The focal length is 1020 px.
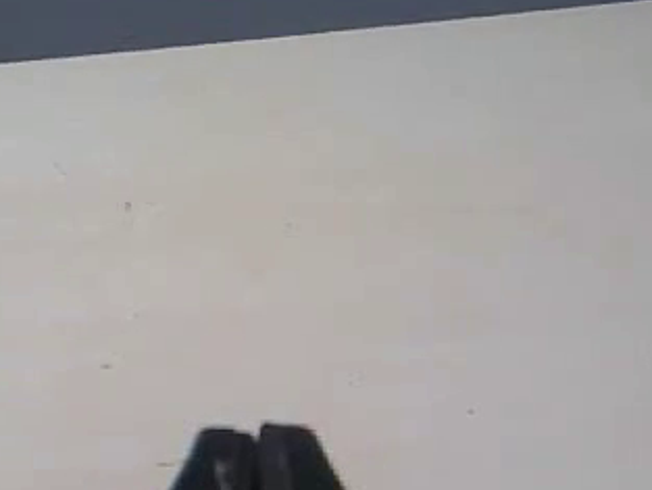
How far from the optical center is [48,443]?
1.245 ft

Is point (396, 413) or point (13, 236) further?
point (13, 236)

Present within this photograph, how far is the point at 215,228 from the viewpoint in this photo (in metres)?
0.475

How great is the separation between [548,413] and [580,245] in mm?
98

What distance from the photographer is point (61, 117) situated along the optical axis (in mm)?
567

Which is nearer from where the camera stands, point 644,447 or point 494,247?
point 644,447

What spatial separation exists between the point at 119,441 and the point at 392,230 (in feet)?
0.518

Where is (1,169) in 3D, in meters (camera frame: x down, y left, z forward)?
(-0.039, 0.171, 0.530)

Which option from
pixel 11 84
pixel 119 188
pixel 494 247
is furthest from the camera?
pixel 11 84

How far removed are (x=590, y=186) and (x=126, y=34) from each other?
45.9 centimetres

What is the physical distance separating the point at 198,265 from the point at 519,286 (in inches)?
5.45

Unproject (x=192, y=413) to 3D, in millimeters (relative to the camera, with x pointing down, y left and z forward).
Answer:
(64, 50, 386)

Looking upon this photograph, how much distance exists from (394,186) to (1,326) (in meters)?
0.192

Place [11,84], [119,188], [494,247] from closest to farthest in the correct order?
[494,247]
[119,188]
[11,84]

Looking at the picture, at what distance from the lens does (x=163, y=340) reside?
0.418 m

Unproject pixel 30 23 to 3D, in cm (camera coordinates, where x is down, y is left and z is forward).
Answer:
(-17.6, 23.5, 80.4)

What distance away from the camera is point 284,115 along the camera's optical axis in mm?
550

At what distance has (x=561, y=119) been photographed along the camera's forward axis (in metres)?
0.525

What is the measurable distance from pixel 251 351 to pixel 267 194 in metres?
0.107

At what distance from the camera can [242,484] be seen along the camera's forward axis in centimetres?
9.9

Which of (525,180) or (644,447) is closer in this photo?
(644,447)

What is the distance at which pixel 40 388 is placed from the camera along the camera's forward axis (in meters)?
0.401

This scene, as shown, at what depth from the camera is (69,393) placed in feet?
1.309
